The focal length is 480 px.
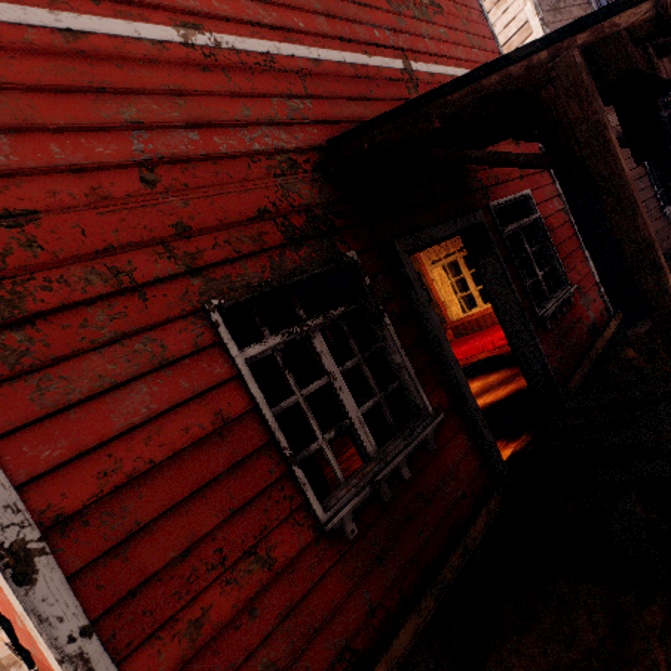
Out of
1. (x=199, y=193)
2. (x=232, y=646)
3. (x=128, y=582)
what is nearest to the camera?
(x=128, y=582)

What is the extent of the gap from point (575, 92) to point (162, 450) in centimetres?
285

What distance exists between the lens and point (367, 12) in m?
5.01

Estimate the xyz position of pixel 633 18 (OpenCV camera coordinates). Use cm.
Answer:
(151, -159, 242)

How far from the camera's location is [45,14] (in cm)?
271

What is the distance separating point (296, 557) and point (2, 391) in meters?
1.67

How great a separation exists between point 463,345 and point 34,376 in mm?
6773

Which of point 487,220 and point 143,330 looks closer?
point 143,330

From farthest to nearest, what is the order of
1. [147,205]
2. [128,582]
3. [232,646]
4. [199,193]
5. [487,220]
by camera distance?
[487,220] → [199,193] → [147,205] → [232,646] → [128,582]

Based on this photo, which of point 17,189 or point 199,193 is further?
point 199,193

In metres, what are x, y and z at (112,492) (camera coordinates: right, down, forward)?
(-1.01, 0.72, 2.19)

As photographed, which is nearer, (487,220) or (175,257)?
(175,257)

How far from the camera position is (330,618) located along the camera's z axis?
268 cm

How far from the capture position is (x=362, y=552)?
296 cm

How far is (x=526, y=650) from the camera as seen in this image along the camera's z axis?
3.35m

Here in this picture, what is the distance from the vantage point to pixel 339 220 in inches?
148

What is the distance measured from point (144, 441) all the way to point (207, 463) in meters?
0.34

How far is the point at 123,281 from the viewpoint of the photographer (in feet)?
8.30

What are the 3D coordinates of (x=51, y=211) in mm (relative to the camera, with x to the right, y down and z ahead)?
(-1356, -581, 2430)

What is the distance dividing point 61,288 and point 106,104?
1.14 meters

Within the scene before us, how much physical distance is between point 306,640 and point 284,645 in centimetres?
14

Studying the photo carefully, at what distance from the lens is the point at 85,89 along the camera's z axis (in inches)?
108

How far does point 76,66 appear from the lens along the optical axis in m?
2.75
